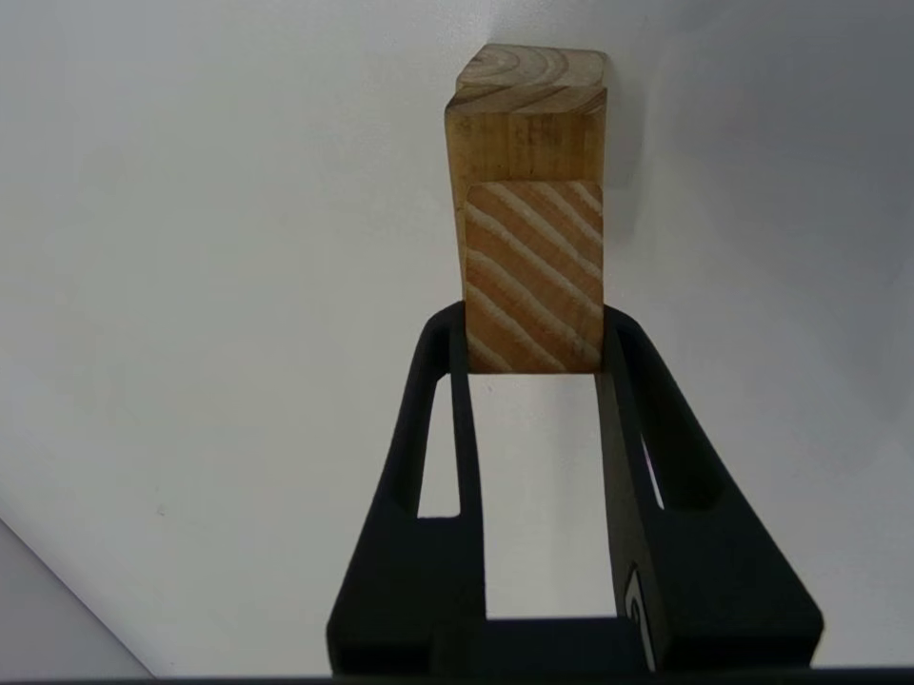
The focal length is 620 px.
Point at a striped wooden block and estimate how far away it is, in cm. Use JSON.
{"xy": [534, 220], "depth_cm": 10.2}
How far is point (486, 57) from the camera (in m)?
0.131
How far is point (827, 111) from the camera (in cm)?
13.3
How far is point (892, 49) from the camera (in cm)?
12.3
